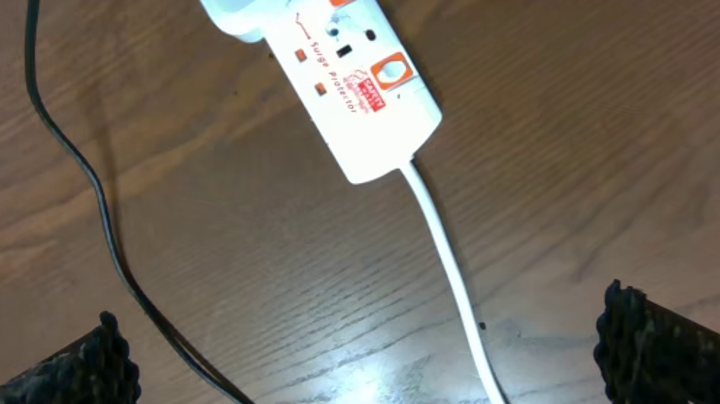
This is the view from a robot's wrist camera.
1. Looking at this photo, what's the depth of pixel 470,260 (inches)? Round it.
12
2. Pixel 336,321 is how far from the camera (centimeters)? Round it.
31
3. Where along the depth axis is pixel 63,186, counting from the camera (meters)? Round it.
0.31
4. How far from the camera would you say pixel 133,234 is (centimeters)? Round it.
31
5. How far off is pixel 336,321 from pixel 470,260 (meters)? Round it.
0.09
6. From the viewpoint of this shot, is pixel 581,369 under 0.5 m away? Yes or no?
yes
